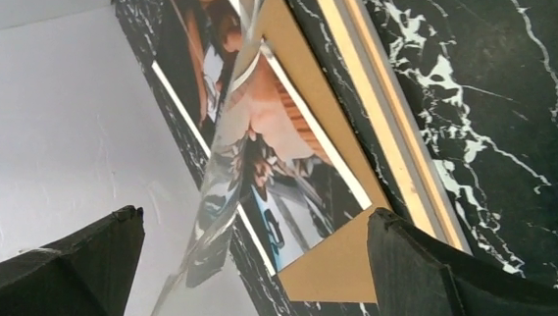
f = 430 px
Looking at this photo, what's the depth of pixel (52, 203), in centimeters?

The camera is 72.9 cm from pixel (52, 203).

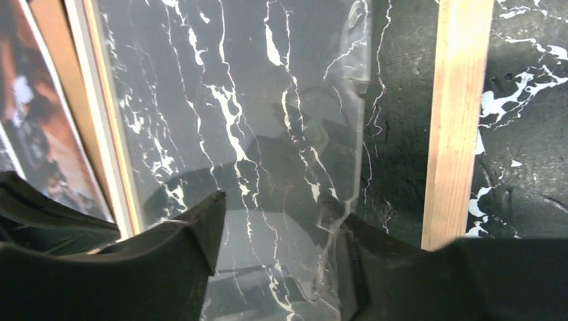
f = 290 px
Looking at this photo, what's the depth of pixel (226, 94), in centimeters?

The camera is 21.8 cm from pixel (226, 94).

